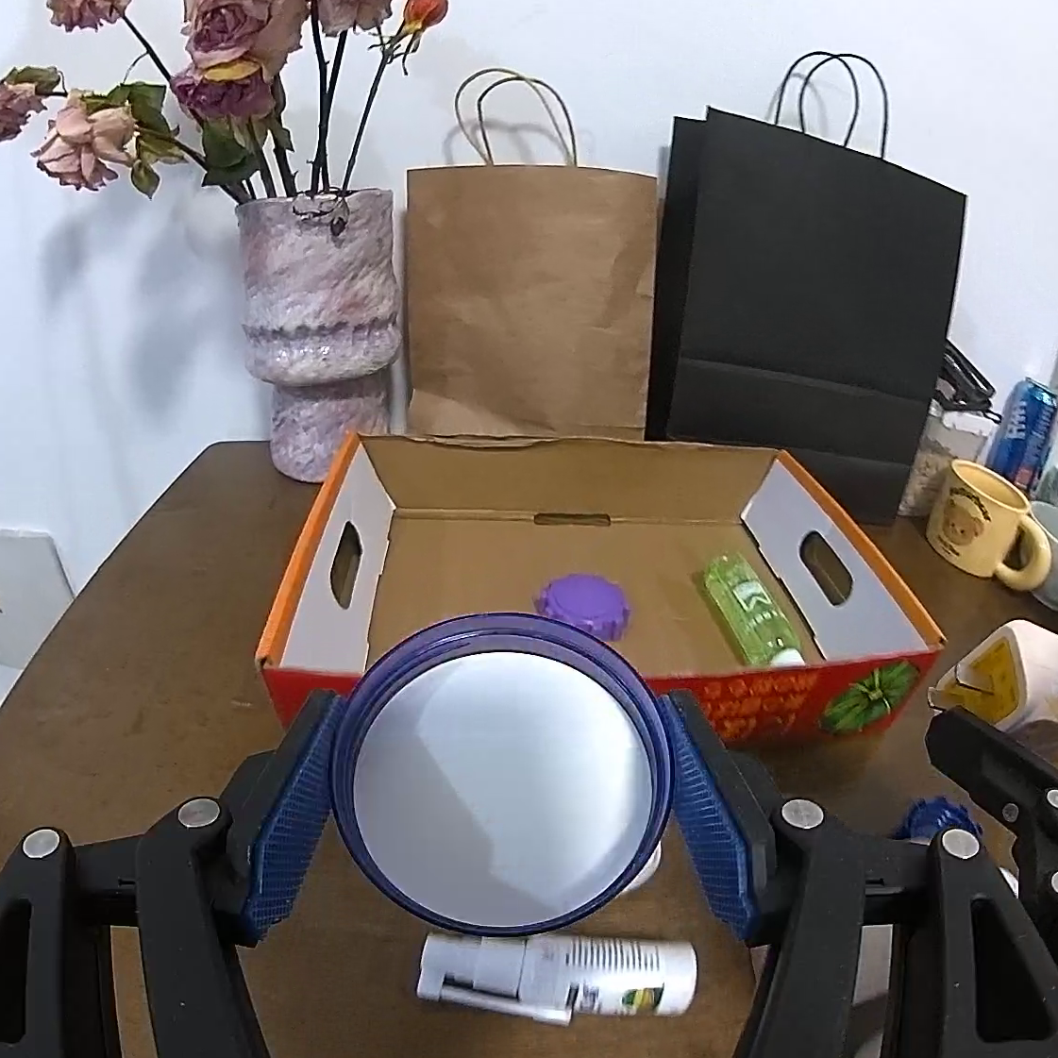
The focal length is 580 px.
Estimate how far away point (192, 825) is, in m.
0.069
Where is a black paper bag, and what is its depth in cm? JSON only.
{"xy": [806, 316], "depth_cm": 38.0}
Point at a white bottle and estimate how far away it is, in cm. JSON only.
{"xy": [561, 977], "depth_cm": 15.4}
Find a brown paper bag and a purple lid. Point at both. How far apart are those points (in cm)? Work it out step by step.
Brown paper bag: pixel (528, 297), depth: about 42.9 cm
Purple lid: pixel (584, 604), depth: about 33.0 cm
Gap across the image: about 23.0 cm
Depth gap = 42.9 - 33.0 = 9.9 cm
Total distance = sqrt(gap across the image^2 + depth gap^2) = sqrt(23.0^2 + 9.9^2) = 25.0 cm
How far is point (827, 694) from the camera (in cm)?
23.7
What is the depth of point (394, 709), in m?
0.120
